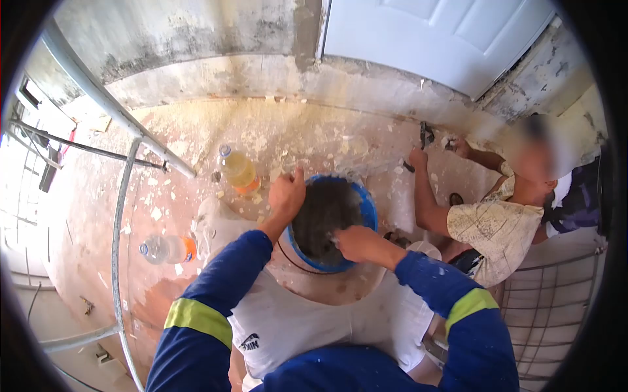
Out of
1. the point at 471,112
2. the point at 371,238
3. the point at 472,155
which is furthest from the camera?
the point at 471,112

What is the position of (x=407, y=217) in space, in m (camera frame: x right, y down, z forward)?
(0.451, 0.118, 0.820)

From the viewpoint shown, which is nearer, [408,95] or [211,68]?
[211,68]

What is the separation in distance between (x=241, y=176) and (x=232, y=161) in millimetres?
66

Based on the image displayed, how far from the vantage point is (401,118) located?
0.946 m

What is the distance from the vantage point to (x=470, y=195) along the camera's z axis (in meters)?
0.882

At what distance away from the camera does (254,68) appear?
725mm

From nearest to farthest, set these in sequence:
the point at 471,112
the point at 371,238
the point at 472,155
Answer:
the point at 371,238, the point at 472,155, the point at 471,112

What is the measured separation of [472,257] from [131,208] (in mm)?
1434

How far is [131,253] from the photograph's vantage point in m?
0.690

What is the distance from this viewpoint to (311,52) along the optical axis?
64.5cm

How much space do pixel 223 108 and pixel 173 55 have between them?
40.3 cm

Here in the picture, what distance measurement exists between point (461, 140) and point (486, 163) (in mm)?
148

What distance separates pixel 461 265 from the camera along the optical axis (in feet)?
1.440

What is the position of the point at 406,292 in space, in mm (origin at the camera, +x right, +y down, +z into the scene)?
(246, 252, 408)

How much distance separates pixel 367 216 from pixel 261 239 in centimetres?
34.6

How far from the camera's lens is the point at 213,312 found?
217 millimetres

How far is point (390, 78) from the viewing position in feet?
2.380

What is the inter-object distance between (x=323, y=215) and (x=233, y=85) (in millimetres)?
735

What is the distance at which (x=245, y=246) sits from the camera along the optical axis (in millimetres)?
322

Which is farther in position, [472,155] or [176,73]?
[176,73]

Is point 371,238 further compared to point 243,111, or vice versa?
point 243,111

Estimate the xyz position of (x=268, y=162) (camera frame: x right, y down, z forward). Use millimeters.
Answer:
(-164, -122, 851)
